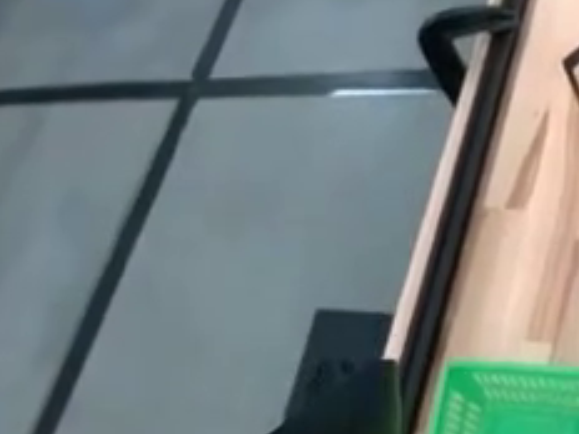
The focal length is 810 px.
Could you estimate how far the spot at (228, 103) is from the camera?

approximately 7.8ft

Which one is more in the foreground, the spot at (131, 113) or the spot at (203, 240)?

the spot at (203, 240)

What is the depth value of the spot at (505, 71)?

approximately 2.5ft

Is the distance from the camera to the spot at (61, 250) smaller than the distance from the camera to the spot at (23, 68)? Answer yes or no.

yes

